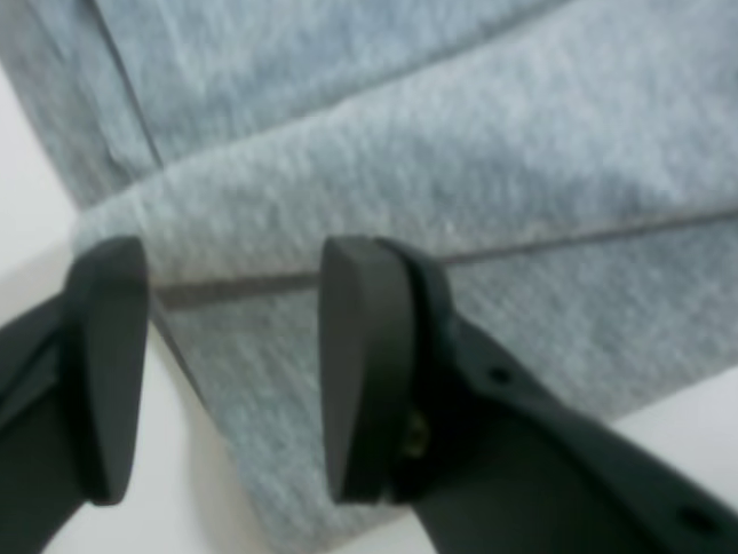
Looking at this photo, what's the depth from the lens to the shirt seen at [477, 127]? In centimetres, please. About 18.6 centimetres.
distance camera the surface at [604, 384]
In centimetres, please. 19.2 centimetres from the camera.
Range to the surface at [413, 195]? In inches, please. I'd say 7.4 inches.
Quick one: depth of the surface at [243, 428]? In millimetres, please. It's about 194 millimetres away.
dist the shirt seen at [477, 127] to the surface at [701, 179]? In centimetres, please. Around 6.1 centimetres.
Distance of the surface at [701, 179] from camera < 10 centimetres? No
